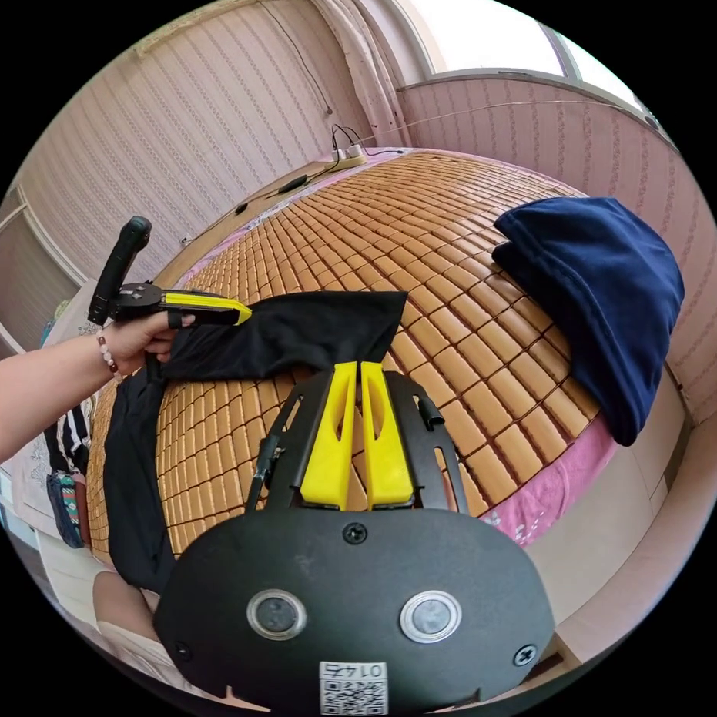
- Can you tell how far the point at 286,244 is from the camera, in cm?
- 38.7 cm.
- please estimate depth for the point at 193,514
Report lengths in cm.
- Approximately 16.3 cm.
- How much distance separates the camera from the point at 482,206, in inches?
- 10.1 in.
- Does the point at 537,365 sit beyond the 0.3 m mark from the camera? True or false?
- False.
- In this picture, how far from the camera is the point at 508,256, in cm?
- I'd say 16.7 cm.
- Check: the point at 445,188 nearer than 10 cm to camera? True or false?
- False.
